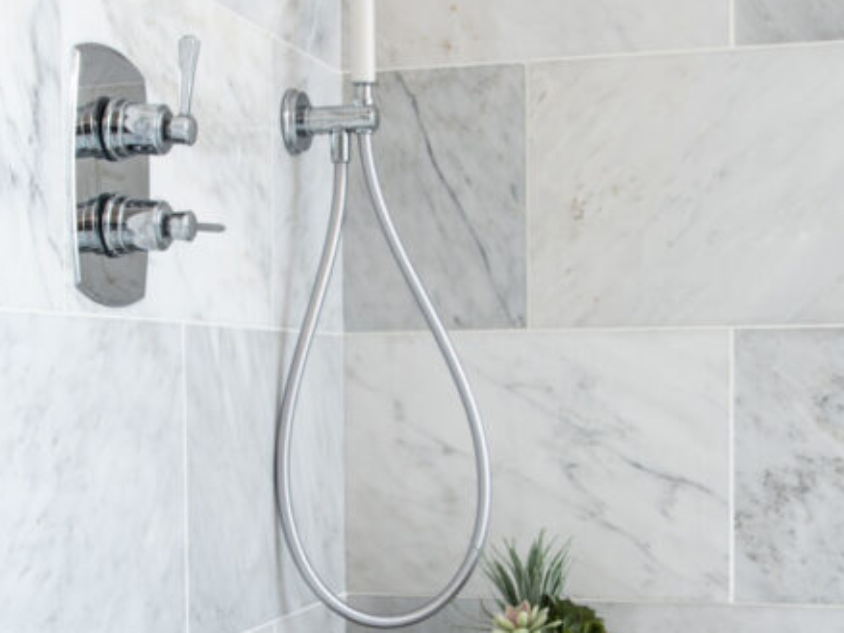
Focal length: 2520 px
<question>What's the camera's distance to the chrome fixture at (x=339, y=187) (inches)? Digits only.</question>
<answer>105.0</answer>
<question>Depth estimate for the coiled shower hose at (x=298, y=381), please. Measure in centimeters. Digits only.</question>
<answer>259.1</answer>
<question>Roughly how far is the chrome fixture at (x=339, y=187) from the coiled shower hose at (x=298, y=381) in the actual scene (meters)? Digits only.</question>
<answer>0.225</answer>
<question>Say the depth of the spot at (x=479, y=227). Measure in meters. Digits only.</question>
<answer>2.819</answer>
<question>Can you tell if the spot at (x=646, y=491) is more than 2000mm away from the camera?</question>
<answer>yes</answer>
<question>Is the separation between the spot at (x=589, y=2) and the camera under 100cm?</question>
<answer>no</answer>
